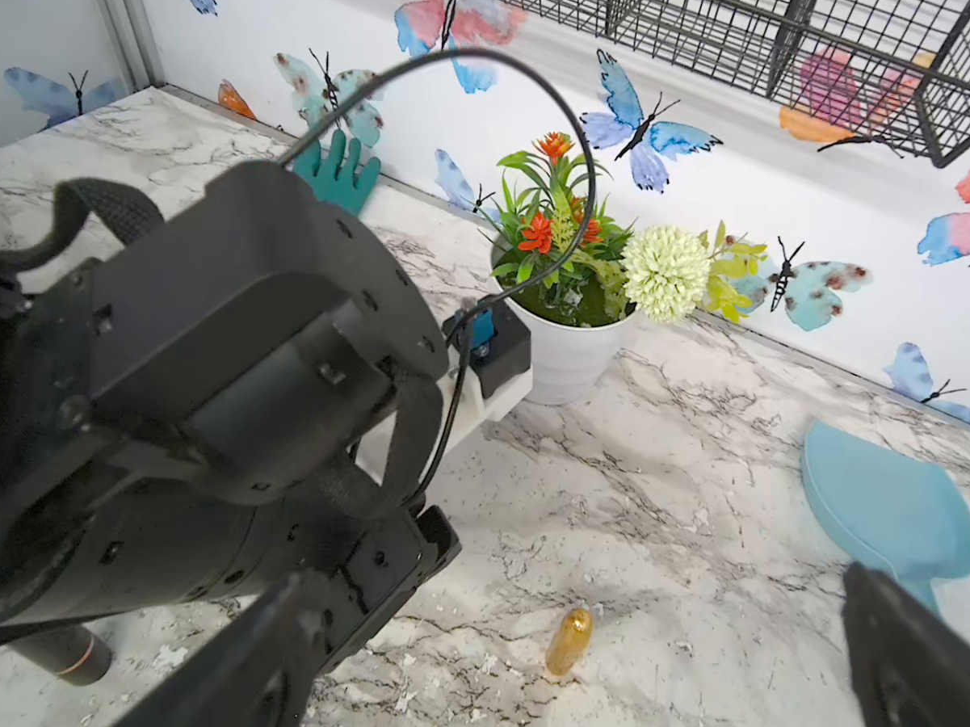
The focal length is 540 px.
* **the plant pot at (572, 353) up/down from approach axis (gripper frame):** down 4.9 inches
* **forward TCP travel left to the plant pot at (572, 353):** 10.9 inches
